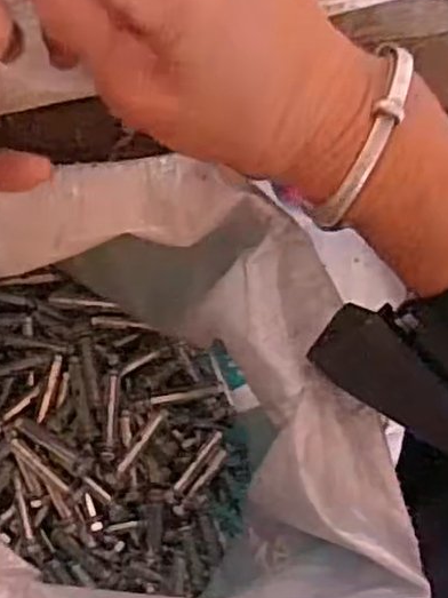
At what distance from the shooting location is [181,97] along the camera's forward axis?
0.23m

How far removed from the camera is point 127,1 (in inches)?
8.54

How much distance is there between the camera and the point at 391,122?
10.03 inches

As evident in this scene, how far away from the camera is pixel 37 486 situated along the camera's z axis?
457mm

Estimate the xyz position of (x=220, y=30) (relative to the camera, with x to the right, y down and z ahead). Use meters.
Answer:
(-0.002, -0.074, 0.225)

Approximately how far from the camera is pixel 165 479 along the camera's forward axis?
46.2 centimetres

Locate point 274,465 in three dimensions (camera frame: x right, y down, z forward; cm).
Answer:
(2.1, 7.0, 30.8)

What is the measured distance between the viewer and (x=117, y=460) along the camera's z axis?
0.45 metres

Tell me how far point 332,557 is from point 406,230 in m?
0.16

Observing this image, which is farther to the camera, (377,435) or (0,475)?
(0,475)

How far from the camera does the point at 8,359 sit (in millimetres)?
480

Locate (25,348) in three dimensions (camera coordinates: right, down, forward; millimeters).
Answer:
(-130, 33, 483)

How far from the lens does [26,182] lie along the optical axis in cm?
25.7

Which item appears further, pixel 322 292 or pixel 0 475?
pixel 0 475

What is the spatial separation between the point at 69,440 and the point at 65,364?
0.169ft

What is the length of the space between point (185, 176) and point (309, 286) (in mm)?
66

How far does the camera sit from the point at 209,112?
0.24m

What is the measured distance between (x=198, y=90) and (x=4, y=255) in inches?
4.05

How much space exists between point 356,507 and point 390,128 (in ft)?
0.48

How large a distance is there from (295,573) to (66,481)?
17.1 centimetres
